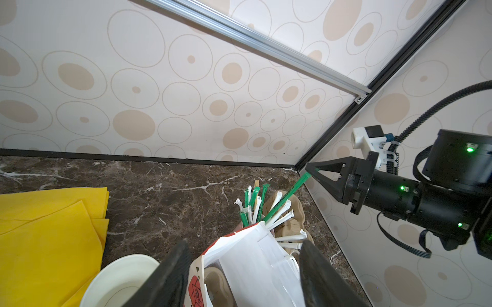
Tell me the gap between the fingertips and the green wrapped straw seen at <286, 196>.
~13.5 inches.
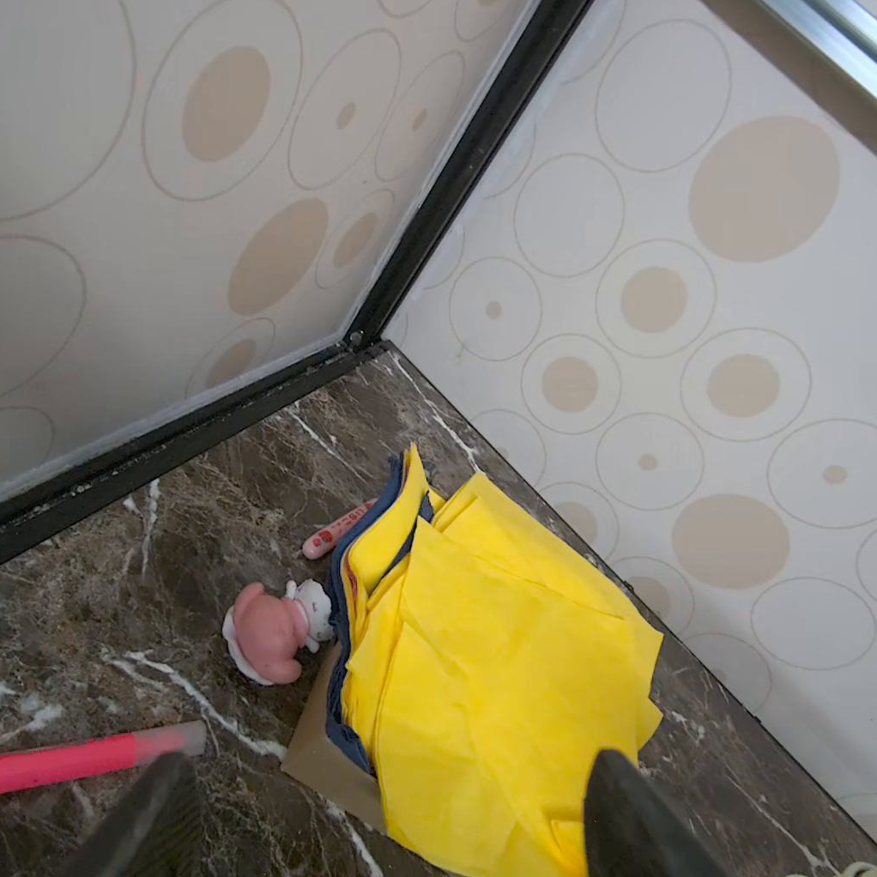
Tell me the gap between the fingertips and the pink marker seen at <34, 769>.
~9.6 inches.
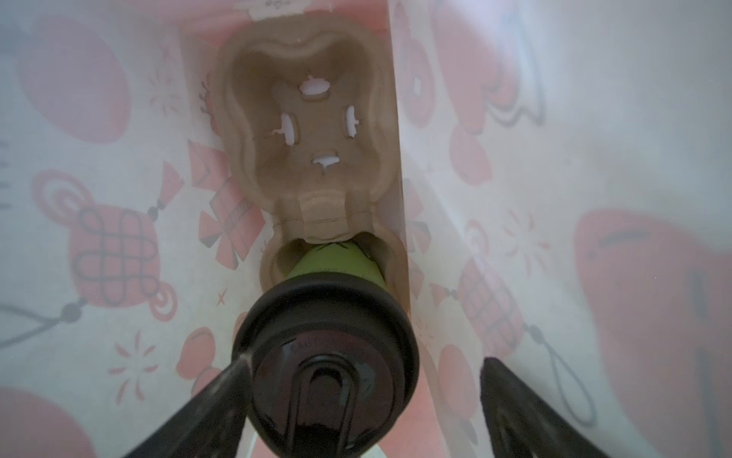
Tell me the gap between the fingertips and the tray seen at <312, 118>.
~5.8 inches.
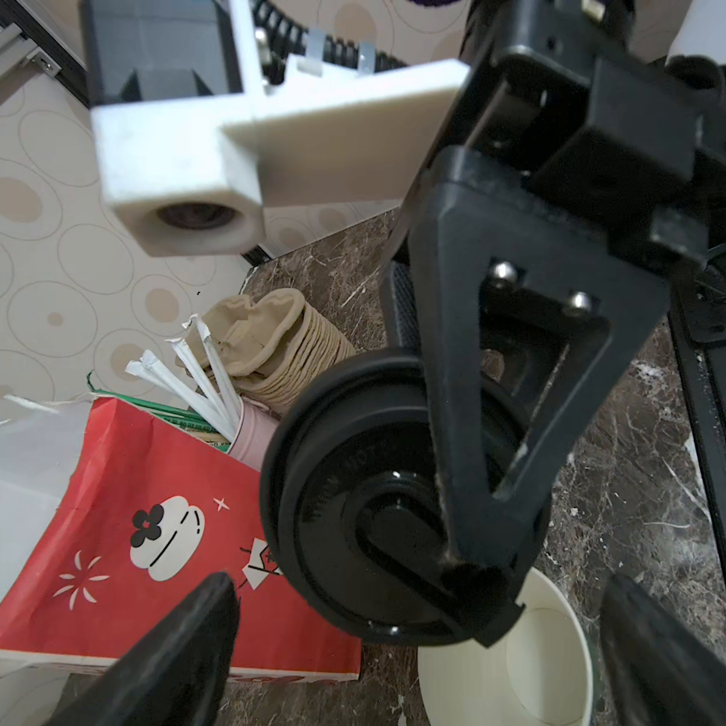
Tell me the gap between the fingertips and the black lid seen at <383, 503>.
~0.9 inches.
